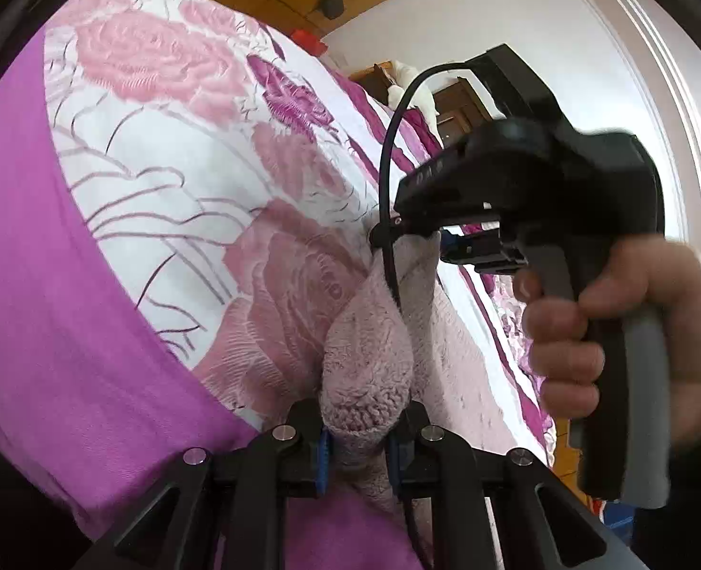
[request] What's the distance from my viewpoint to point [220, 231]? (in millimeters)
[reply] In this image, the depth of point [220, 231] is roughly 106 millimeters.
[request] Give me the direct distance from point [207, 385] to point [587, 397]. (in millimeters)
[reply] The straight-line distance between point [207, 385] and point [587, 397] is 119 millimeters.
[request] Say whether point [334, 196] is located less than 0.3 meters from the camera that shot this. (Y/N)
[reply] Y
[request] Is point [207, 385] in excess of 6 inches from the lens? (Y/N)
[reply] N
